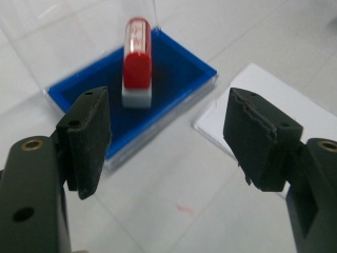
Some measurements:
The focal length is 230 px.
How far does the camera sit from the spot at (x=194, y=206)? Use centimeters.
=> ~17.1 cm
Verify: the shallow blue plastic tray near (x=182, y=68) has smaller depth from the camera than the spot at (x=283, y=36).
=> yes
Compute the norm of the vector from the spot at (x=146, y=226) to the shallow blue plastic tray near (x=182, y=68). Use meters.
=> ~0.144 m
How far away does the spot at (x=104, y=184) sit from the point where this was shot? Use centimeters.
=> ~16.9 cm
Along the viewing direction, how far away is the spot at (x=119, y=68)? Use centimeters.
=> ~21.2 cm
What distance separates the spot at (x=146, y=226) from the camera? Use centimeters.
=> ~15.9 cm
